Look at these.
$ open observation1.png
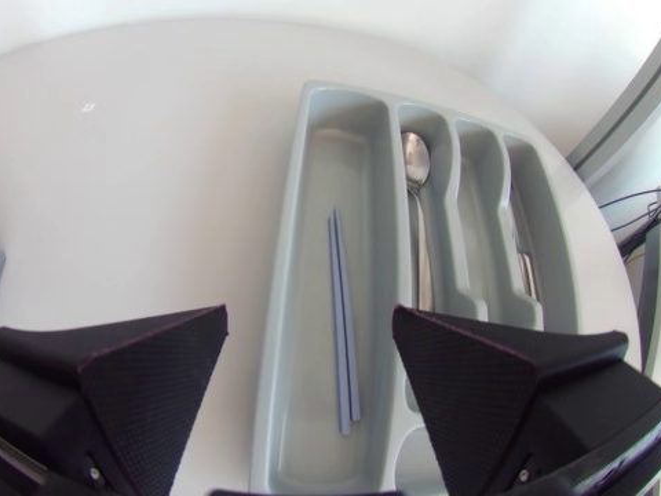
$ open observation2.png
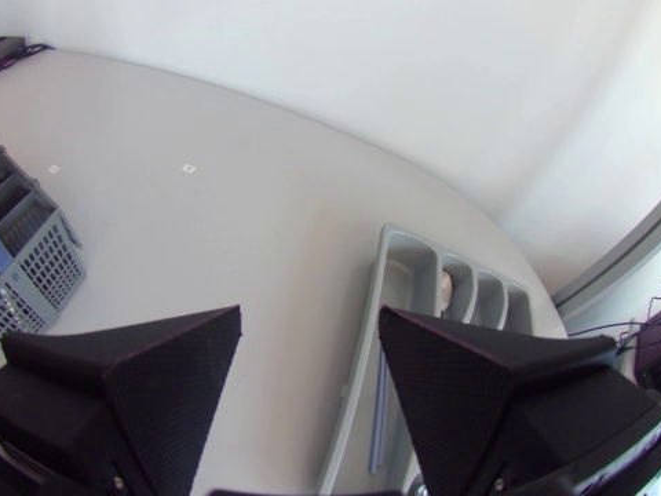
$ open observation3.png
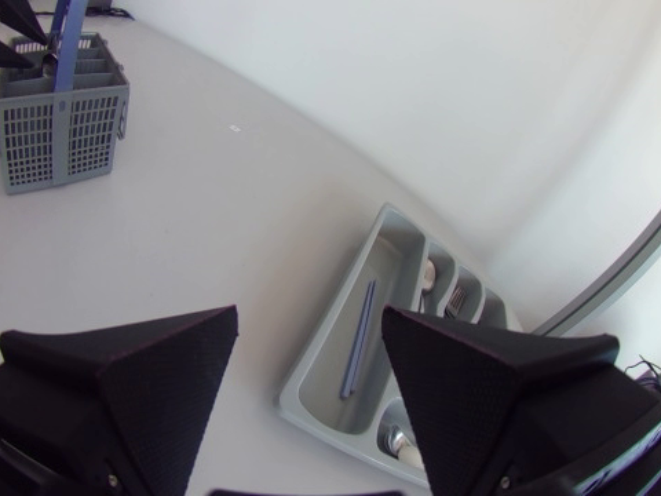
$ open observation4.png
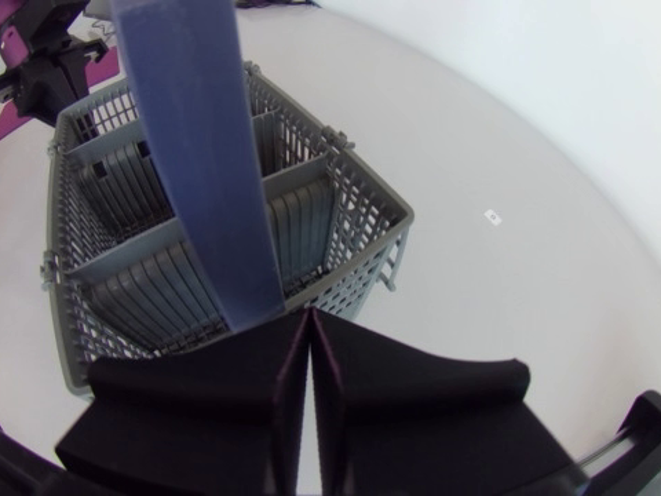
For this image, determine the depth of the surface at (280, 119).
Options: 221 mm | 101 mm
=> 221 mm
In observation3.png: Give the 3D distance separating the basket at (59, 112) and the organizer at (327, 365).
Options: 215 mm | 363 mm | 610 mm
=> 363 mm
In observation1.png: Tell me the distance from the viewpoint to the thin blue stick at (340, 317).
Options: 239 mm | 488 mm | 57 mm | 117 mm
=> 239 mm
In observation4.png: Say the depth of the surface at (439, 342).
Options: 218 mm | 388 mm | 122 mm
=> 218 mm
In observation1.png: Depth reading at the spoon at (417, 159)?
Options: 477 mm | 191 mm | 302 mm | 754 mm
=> 302 mm
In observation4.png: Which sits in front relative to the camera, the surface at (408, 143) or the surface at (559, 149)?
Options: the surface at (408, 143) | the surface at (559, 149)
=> the surface at (408, 143)
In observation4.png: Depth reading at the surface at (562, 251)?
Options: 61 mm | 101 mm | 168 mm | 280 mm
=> 280 mm
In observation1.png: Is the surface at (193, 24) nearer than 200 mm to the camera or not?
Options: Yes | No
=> No
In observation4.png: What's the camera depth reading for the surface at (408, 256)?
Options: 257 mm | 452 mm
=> 257 mm
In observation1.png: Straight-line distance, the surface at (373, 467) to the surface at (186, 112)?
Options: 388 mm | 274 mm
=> 388 mm
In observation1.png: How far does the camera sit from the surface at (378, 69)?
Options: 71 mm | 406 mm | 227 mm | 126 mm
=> 406 mm
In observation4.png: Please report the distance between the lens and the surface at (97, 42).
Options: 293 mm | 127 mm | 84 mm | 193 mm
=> 193 mm
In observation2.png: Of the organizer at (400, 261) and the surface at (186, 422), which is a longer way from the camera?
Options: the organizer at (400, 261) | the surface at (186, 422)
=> the organizer at (400, 261)
